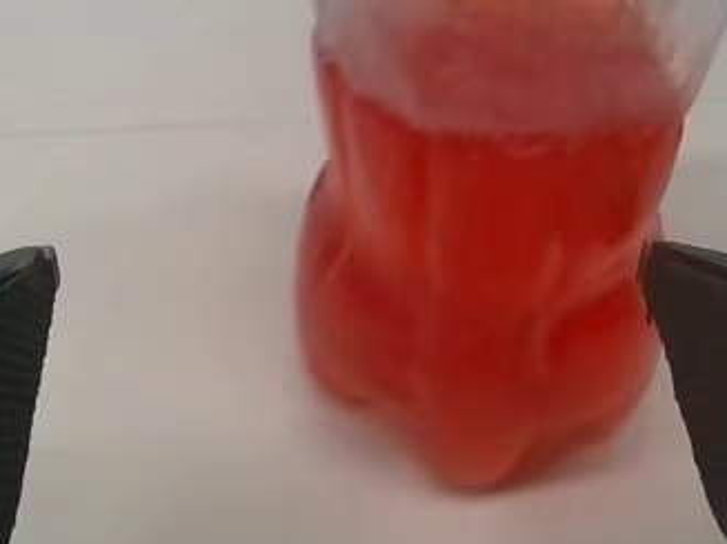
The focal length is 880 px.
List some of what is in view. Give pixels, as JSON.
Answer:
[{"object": "bottle", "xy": [528, 85]}]

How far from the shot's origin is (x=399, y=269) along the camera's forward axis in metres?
0.134

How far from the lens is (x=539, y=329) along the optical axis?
125 mm

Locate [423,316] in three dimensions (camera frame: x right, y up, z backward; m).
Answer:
(0.009, -0.007, -0.134)

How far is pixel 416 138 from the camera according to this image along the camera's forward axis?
0.398 feet

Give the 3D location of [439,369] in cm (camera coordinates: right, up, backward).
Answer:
(1.1, -1.5, -13.7)

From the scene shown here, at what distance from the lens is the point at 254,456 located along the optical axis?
0.138 metres

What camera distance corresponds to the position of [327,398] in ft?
0.496

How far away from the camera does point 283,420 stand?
145 millimetres

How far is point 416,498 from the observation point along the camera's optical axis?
137 mm

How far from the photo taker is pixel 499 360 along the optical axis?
13.1 centimetres

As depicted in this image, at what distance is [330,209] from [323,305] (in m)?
0.016
